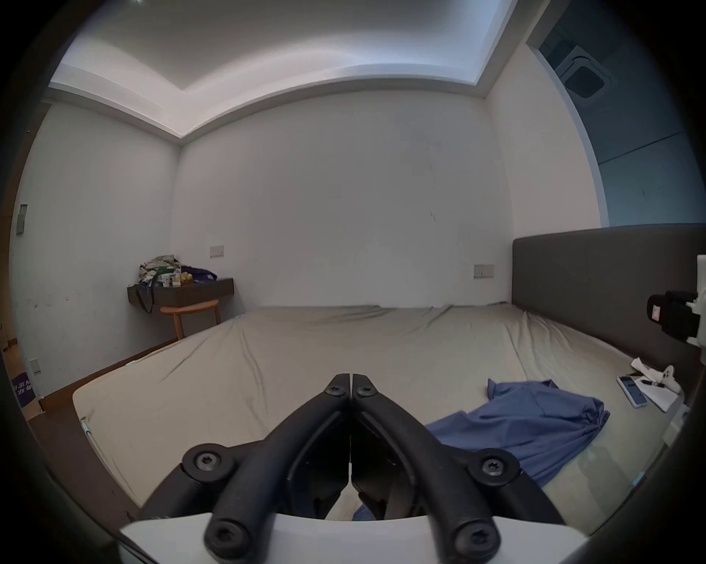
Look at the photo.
**Range to pixel (454, 219), in cm? Digits only.**
134.8

**How much distance lies between pixel (359, 325) and pixel (343, 365), point to point, in cm? Digits only.**
42.8

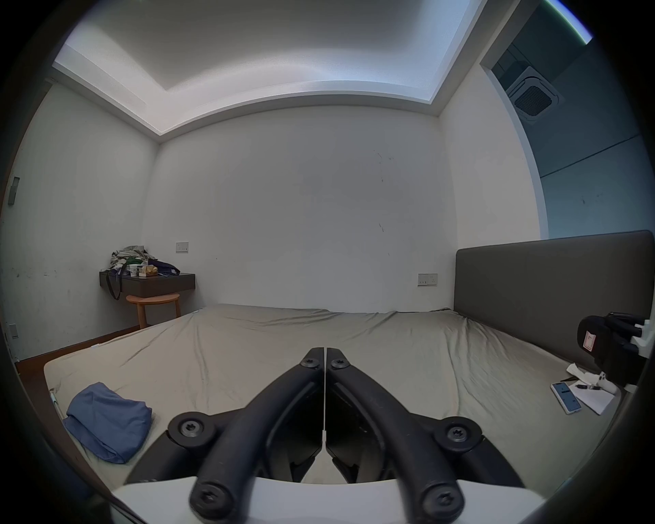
**Range to pixel (258, 155), in cm? Digits only.**
148.7

**How much distance lies between pixel (254, 375) and pixel (193, 171), point to point, in cm? Digits only.**
197.5

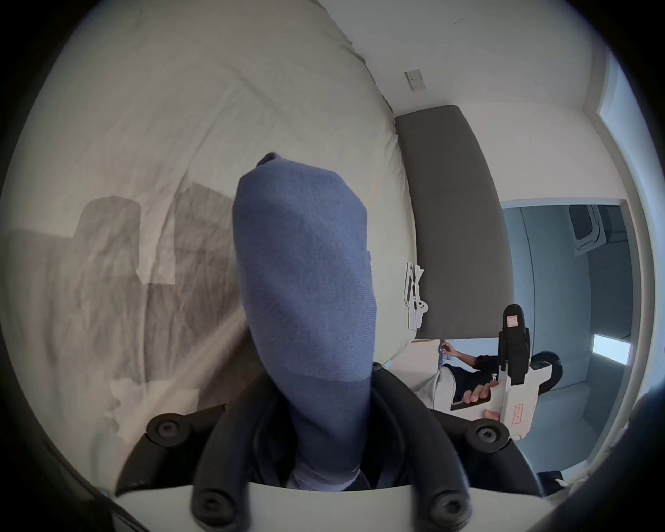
**Range to pixel (182, 325), in cm? Digits only.**
10.2

**How much distance lies between pixel (182, 325) and pixel (417, 368), point to point, in cm? Digits only.**
103.1

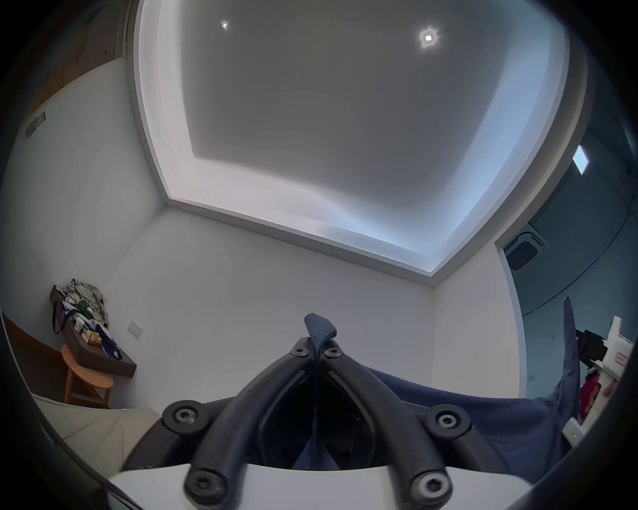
**Range to pixel (340, 290), in cm? Digits only.**
156.8

**How much distance lies between pixel (396, 159) and pixel (230, 369), point to point, in cm? Digits only.**
186.9

